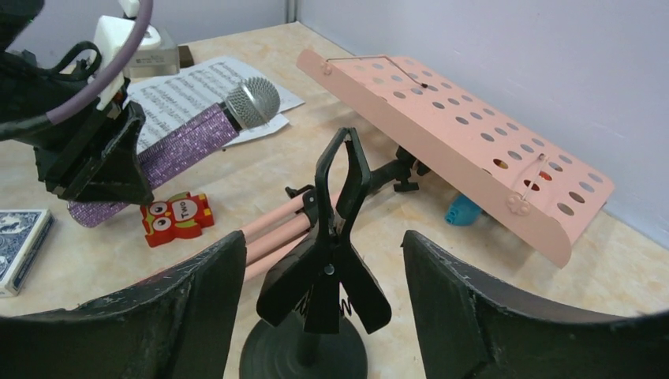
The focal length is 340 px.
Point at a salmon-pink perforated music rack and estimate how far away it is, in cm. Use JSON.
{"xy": [544, 193], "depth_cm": 39.6}
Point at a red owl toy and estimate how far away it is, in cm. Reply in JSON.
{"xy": [177, 217], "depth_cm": 36.6}
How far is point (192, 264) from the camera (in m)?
0.104
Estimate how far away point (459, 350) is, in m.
0.089
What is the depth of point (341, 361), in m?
0.290
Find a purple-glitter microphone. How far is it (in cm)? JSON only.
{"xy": [247, 110], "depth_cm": 34.0}
